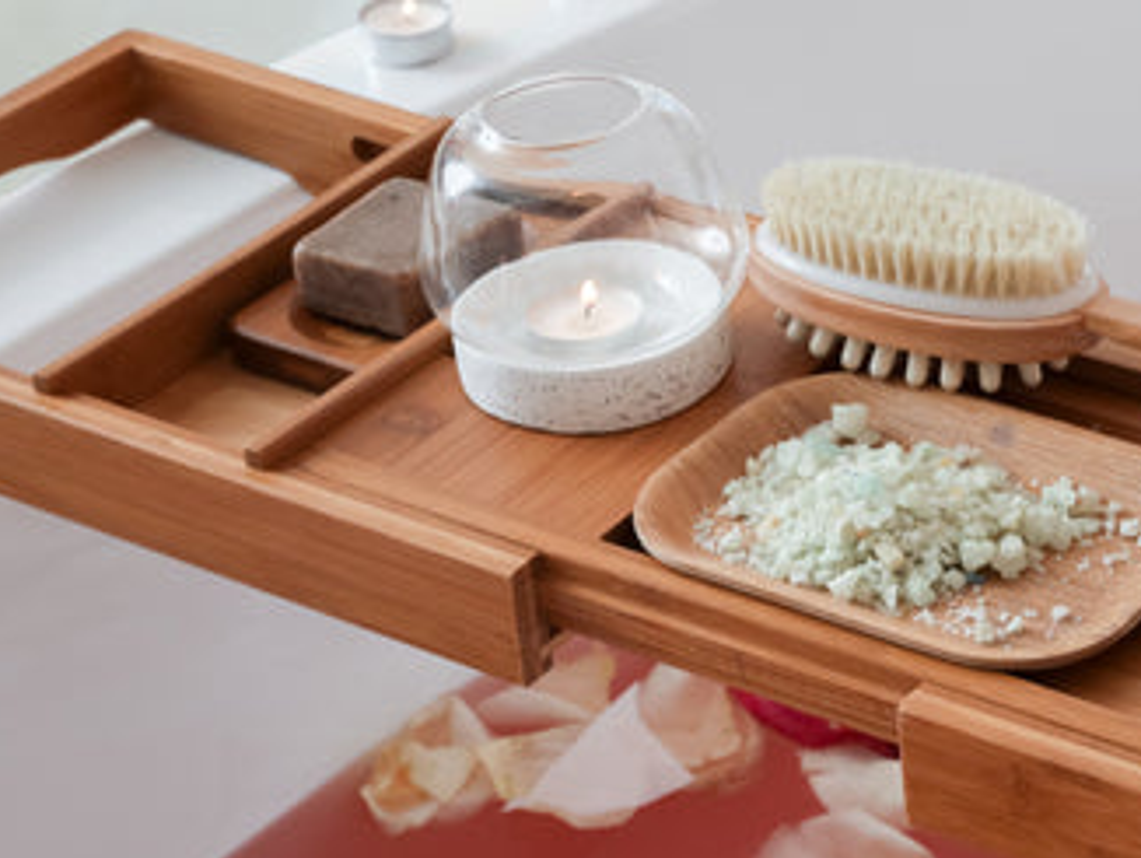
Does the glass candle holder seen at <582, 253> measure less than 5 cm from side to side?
no
